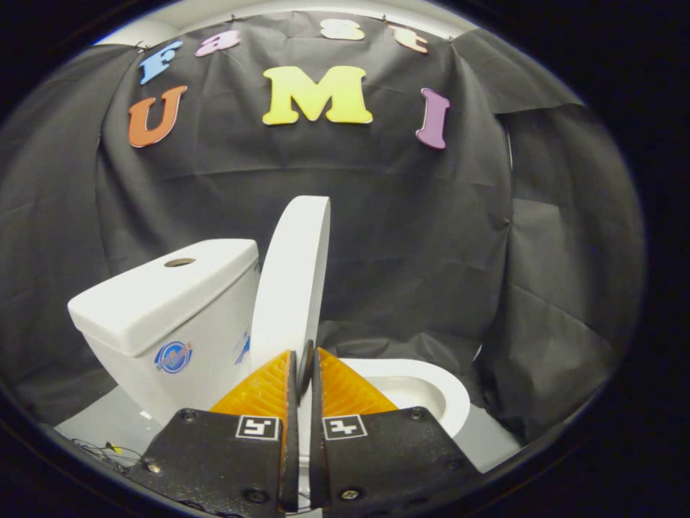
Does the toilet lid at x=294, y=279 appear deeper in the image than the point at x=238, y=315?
No.
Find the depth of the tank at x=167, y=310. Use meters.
Roughly 0.161 metres.
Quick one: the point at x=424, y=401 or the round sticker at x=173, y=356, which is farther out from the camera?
The farther one is the point at x=424, y=401.
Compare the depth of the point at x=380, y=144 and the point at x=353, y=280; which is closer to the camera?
The nearer one is the point at x=380, y=144.
